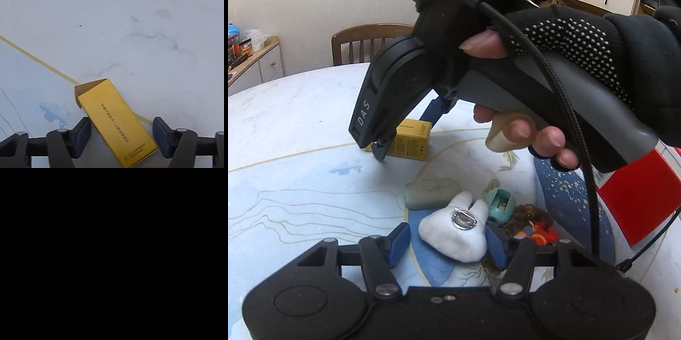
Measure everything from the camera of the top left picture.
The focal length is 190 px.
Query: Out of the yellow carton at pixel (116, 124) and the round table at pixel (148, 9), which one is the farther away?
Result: round table
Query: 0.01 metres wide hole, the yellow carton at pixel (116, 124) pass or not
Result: No
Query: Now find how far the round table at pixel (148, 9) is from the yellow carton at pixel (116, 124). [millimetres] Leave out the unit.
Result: 156
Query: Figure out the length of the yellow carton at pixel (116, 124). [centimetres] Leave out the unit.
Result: 7.0
